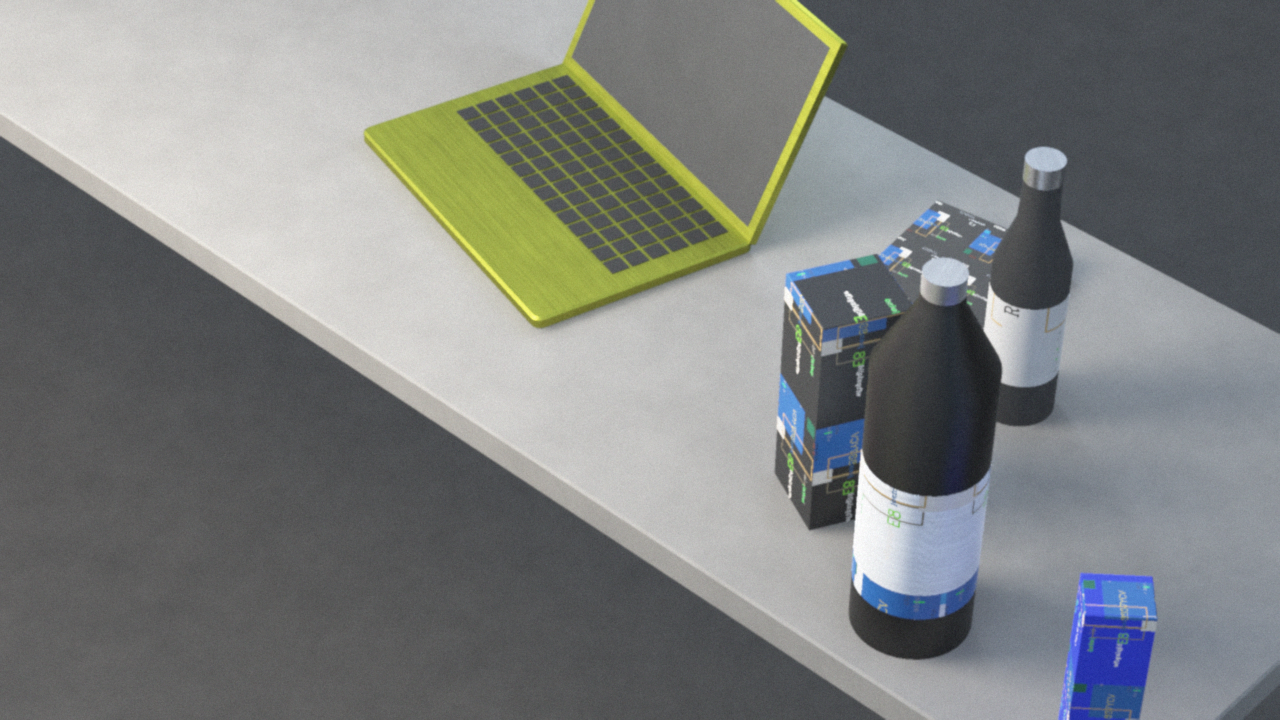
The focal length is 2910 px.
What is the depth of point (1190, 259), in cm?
347.3
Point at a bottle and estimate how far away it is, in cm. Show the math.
Position in the image: (1031, 294)
Edges: (990, 281), (1069, 291)
Apparent size = sqrt((1069 - 990)**2 + (291 - 281)**2) = 80 px
Real size ~ 5.8 cm
Depth = focal length * real size / apparent size = 2910 * 5.8 / 80 = 211.0 cm
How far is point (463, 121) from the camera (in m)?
2.512
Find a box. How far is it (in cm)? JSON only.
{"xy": [829, 381], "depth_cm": 205.1}
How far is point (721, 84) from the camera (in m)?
2.419
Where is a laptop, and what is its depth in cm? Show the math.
Position in the image: (621, 149)
Edges: (460, 246), (832, 31)
Apparent size = sqrt((832 - 460)**2 + (246 - 31)**2) = 430 px
Real size ~ 34.9 cm
Depth = focal length * real size / apparent size = 2910 * 34.9 / 430 = 236.2 cm
